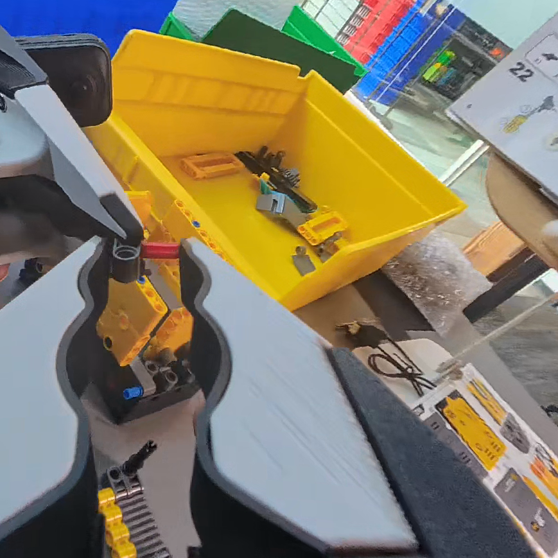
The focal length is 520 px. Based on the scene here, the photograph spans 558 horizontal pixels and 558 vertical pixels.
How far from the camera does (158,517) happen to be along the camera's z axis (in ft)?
0.756

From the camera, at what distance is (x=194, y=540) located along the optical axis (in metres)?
0.235

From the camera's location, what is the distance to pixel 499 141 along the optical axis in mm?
367

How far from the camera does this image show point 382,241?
13.69 inches

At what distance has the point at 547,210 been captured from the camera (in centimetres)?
36.4

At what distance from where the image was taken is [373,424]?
8.5cm

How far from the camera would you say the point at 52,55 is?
23.9 cm

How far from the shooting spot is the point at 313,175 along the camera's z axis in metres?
0.594

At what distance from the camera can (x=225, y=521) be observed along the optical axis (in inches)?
2.82
